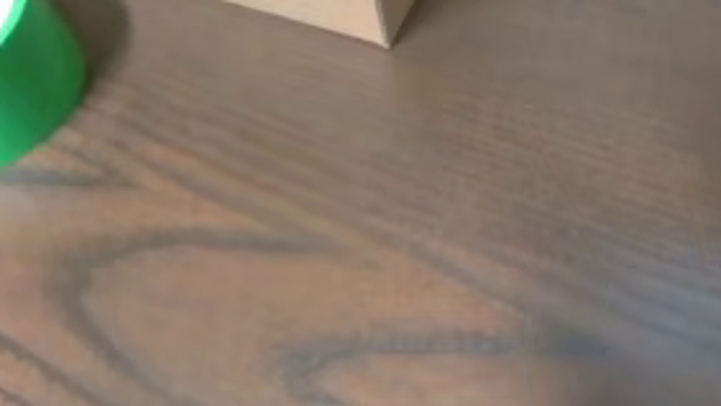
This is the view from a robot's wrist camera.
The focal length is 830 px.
the spot at pixel (285, 195) camera range: 34 cm.
the spot at pixel (8, 338) z distance from camera: 33 cm.
distance camera to the spot at pixel (648, 374): 28 cm.
distance camera to the spot at pixel (494, 294): 30 cm.
deeper of the spot at pixel (88, 98) and the spot at pixel (103, 361): The spot at pixel (88, 98).
